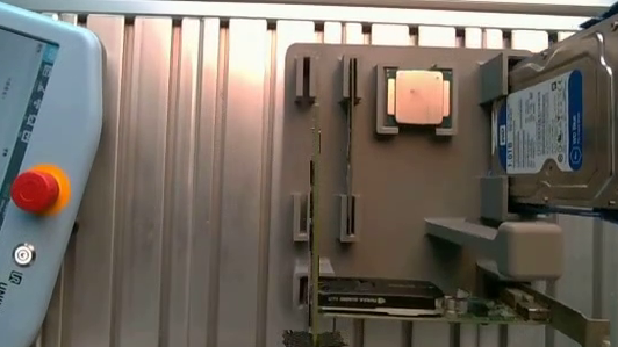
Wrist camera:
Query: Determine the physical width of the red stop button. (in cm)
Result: 3.1 cm
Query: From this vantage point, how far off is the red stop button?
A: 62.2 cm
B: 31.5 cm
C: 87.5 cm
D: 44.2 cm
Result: B: 31.5 cm
